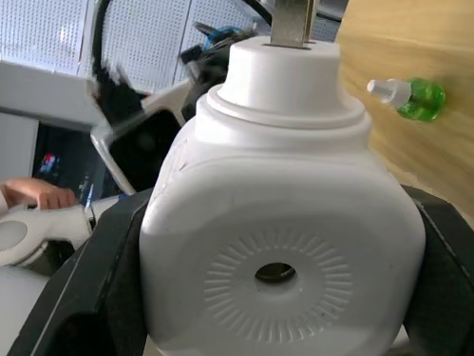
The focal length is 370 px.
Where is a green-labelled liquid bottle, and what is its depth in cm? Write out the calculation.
Position in the image: (417, 99)
Endpoints: (399, 113), (410, 79)
Span in pixels = sqrt((410 - 399)^2 + (113 - 79)^2) = 36 px
Real span: about 3.9 cm
Distance = focal length * real span / span in pixels = 370 * 3.9 / 36 = 40.1 cm
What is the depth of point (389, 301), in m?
0.074
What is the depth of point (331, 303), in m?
0.077
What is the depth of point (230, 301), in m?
0.076
